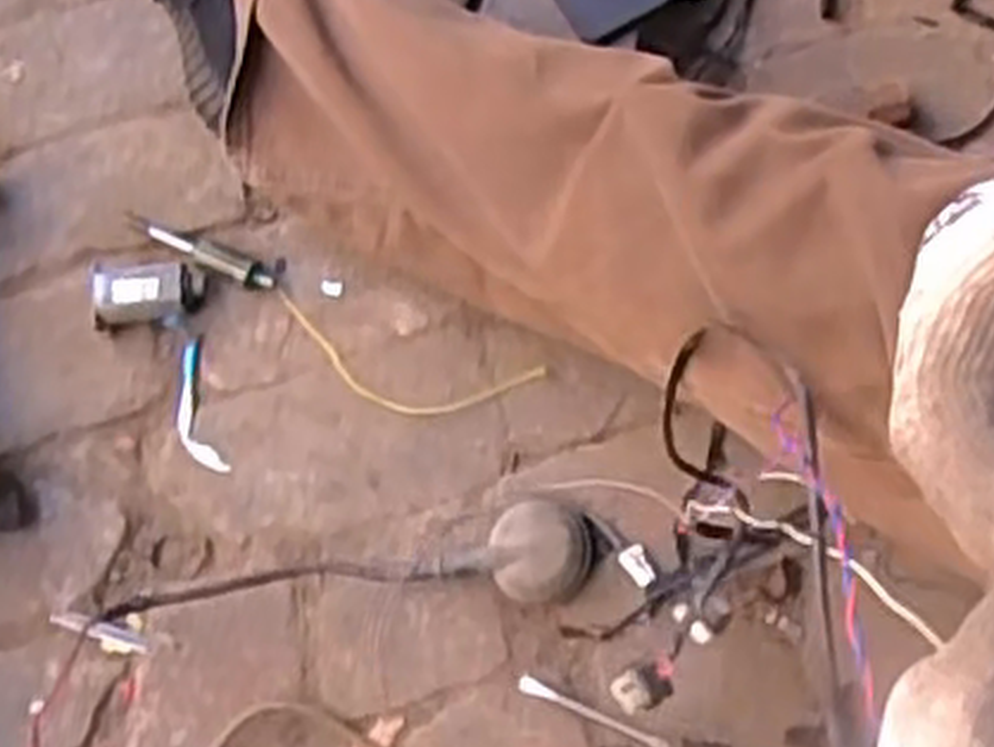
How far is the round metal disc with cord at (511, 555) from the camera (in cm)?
86.9
